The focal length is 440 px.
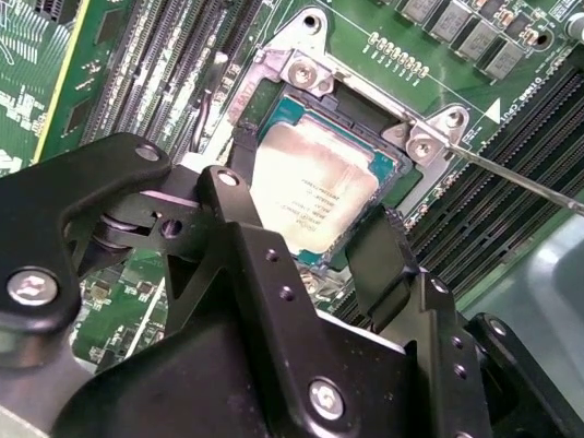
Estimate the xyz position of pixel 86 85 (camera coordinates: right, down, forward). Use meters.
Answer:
(-0.059, -0.039, 0.123)

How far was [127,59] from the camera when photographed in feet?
0.43

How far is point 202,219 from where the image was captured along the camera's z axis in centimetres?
10.6

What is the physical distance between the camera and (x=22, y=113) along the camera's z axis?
0.14m

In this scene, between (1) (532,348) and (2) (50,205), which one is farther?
(1) (532,348)

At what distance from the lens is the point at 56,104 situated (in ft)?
0.36

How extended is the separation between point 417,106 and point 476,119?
21mm

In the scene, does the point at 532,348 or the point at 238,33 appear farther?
the point at 532,348

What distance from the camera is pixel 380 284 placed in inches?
5.12

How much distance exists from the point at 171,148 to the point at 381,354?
100 millimetres

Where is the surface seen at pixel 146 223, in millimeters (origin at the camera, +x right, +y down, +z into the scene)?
(-35, 1, 104)

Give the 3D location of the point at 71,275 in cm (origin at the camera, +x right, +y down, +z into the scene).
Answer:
(-3.4, 0.9, 6.5)

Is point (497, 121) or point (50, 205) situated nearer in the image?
point (50, 205)

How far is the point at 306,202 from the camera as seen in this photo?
153 millimetres

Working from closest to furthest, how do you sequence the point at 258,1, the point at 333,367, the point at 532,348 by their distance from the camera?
the point at 333,367 → the point at 258,1 → the point at 532,348

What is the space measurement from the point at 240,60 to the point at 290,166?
3.7 cm

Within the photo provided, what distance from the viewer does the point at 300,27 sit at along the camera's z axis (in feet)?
0.42

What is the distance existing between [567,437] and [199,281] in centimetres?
8.4

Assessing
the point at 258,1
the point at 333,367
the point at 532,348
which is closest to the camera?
the point at 333,367

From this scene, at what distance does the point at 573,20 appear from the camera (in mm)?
128

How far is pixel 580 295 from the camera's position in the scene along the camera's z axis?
5.96 inches

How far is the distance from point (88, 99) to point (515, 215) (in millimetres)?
152

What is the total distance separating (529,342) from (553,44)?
0.10 metres
